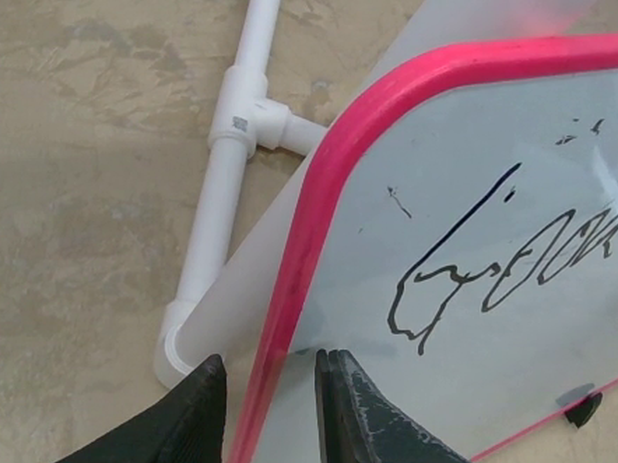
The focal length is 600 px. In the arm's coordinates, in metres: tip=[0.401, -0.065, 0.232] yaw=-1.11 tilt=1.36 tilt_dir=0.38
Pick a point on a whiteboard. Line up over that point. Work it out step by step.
Whiteboard: at (532, 162)
Going straight down, the gripper lands at: (280, 361)
Error right in the image ~ 0.039 m
Error up in the image ~ 0.033 m
Image right, in the arm's axes = (cos(yaw), sin(yaw)) = (cos(-1.11), sin(-1.11)) = (0.445, -0.896)
Image up, in the arm's axes = (-sin(yaw), cos(yaw)) = (0.896, 0.445)
Move = error right * image right + error up * image up = 0.039 * (0.445, -0.896) + 0.033 * (0.896, 0.445) = (0.047, -0.020) m
Target = tip + move = (0.401, -0.065) + (0.047, -0.020) = (0.448, -0.085) m
Distance to move = sqrt(0.047**2 + (-0.020)**2) = 0.051 m
Already lined up (within 0.02 m)? 0.051 >= 0.02, so no
